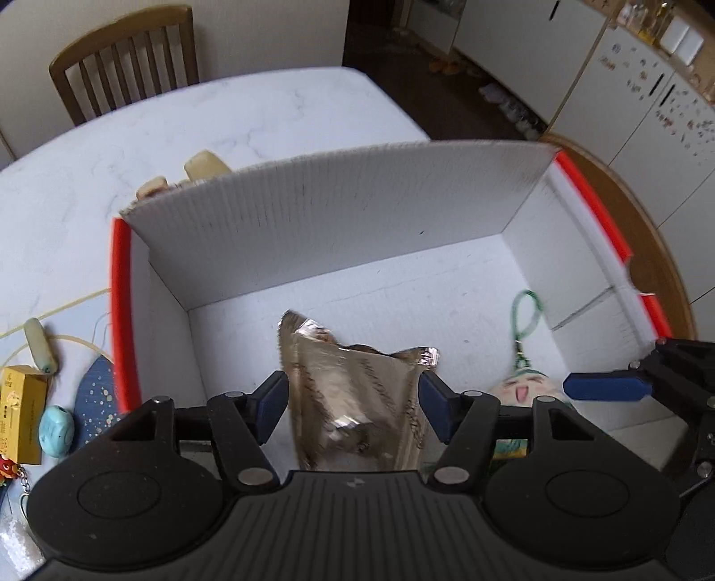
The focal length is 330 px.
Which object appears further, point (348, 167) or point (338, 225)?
point (338, 225)

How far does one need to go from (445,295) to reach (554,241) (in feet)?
0.319

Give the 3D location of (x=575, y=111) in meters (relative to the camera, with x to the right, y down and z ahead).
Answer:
(1.157, -0.973, 1.260)

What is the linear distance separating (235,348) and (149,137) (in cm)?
27.8

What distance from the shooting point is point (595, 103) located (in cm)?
112.0

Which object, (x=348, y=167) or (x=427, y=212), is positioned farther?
(x=427, y=212)

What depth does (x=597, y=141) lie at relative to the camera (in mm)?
1221

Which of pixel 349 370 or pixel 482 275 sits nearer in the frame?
pixel 349 370

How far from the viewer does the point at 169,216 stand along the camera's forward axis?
0.460ft

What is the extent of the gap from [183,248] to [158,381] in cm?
7.5

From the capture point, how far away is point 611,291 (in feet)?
0.581

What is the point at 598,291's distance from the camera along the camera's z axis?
189 millimetres

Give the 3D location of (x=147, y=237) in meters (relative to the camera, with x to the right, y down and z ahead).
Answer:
(-0.103, -0.030, 0.143)

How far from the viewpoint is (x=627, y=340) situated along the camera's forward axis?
169mm

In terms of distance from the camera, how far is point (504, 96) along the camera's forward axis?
1726 millimetres

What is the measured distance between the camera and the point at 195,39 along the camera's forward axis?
2.350 ft

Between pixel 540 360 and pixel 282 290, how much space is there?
20.7 centimetres

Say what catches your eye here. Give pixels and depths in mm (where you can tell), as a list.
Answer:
- white box (339, 214): 192 mm
- foil packet (352, 397)
